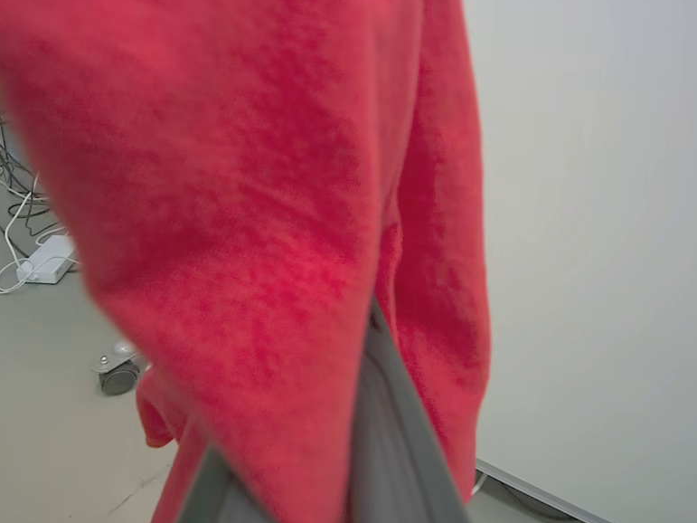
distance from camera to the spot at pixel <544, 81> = 46.3 centimetres
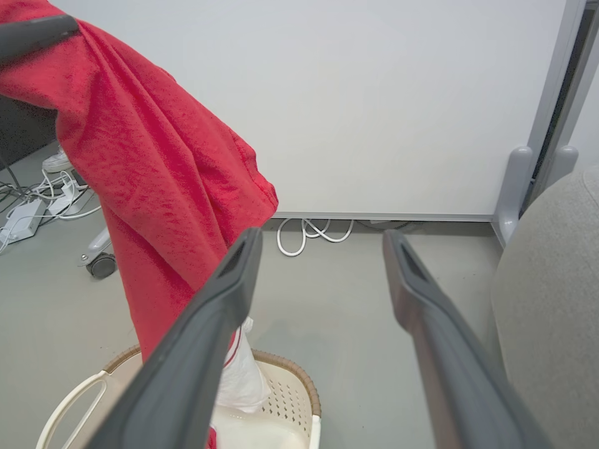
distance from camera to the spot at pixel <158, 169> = 19.1 centimetres
